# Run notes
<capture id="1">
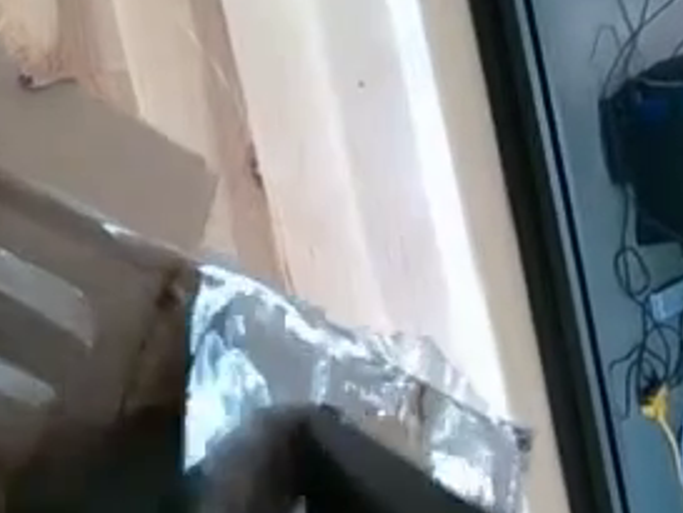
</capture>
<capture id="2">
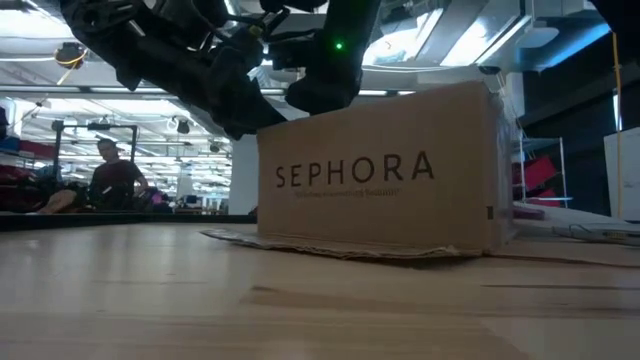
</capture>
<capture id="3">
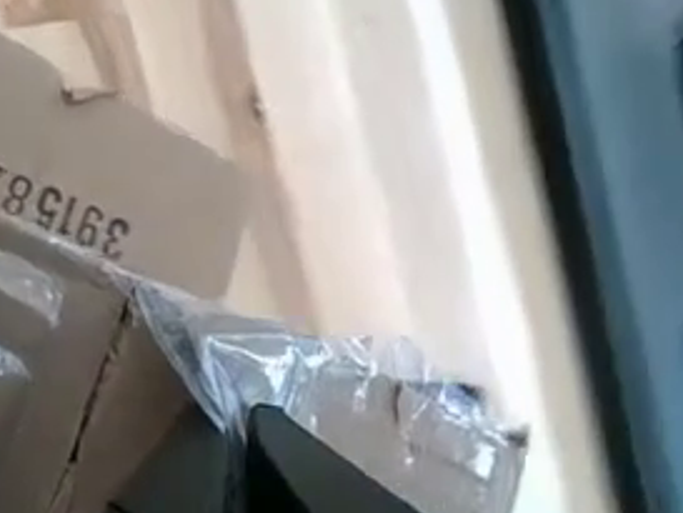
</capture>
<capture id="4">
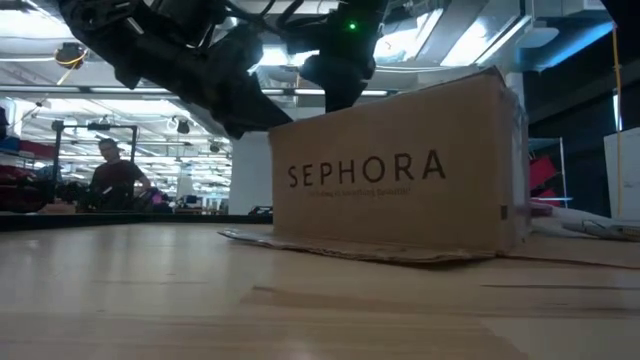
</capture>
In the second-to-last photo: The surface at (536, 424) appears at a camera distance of 38 cm.
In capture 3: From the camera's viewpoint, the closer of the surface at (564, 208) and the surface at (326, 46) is the surface at (326, 46).
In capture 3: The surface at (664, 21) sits 232 cm from the camera.
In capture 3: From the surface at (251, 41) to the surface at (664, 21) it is 224 cm.
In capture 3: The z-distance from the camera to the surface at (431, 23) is 37 cm.
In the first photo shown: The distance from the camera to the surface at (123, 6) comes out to 25 cm.
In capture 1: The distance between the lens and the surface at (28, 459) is 9 cm.
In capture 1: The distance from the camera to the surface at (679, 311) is 258 cm.
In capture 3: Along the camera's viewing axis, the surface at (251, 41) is 30 cm out.
